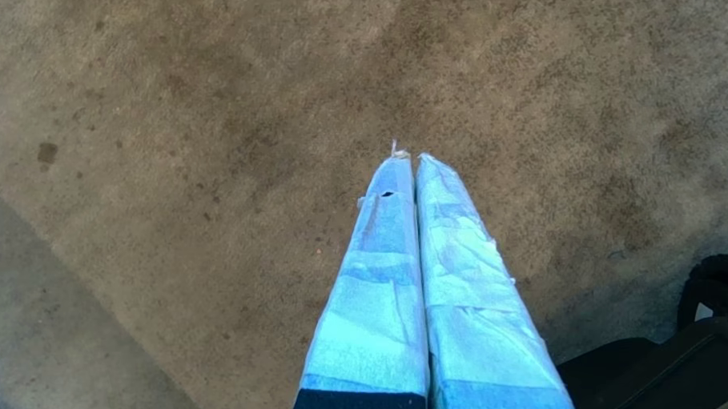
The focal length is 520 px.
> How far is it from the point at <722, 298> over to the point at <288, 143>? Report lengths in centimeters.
41.5
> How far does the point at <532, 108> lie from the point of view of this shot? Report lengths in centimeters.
49.1
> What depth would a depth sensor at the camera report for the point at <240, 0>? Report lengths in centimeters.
47.6
